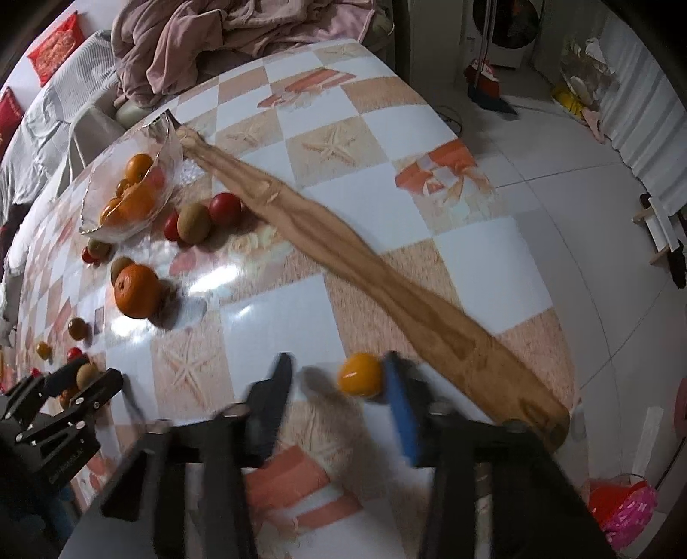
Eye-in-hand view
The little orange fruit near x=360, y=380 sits 10.6 cm from the camera.
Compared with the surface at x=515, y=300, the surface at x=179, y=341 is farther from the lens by 2.5 cm.
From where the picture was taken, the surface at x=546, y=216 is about 70.8 cm away.
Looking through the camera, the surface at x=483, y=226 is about 13.8 cm away.
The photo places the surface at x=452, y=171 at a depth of 15.2 cm.
